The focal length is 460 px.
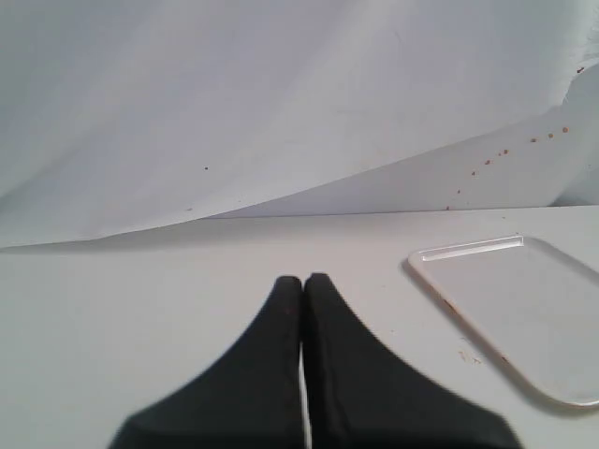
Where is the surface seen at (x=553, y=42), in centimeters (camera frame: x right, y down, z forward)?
(31.7, -19.9, 57.7)

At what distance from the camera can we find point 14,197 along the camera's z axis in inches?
25.16

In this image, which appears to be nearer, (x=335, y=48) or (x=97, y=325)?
(x=97, y=325)

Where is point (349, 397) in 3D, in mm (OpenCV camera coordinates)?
(7, 26, 63)

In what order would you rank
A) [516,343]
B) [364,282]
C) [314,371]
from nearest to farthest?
1. [314,371]
2. [516,343]
3. [364,282]

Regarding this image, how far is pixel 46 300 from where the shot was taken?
522 millimetres

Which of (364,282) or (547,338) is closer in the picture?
(547,338)

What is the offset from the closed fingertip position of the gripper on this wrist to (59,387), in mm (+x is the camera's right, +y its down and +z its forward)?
(-205, 125, 278)

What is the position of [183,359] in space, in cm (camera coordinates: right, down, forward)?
(-10.4, 14.3, 42.4)

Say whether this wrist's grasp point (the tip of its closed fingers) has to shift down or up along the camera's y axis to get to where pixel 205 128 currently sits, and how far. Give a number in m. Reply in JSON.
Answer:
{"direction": "up", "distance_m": 0.129}

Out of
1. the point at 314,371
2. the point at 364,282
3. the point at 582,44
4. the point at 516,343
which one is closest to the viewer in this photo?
the point at 314,371

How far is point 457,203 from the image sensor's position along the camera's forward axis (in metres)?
0.729

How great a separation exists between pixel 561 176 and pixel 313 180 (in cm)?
39.7

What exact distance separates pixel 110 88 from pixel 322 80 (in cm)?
26.7

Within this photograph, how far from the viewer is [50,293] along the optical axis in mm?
537

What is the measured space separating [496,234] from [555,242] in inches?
2.86

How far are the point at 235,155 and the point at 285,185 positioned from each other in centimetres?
8.0

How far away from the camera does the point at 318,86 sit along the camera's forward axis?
1.927ft

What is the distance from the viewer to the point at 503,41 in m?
0.574

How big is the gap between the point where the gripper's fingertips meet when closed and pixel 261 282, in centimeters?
43.0

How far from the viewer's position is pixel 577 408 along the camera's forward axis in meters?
0.362

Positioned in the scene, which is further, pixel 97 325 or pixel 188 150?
pixel 188 150

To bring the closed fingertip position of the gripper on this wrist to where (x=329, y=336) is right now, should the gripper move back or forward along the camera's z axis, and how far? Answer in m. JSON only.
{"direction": "back", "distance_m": 0.035}

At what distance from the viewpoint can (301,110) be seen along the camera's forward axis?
59.7 centimetres

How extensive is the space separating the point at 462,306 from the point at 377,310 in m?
0.091

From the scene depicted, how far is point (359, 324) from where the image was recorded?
9.1 centimetres

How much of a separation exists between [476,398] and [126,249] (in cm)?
46.6
